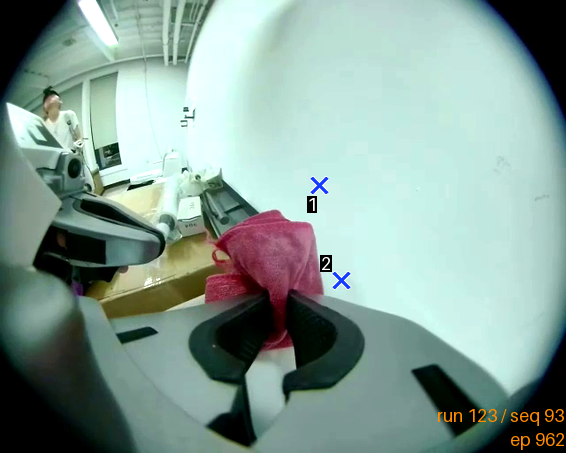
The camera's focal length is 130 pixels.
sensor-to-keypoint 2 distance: 159 mm.
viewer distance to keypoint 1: 152 mm.
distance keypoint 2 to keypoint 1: 124 mm.
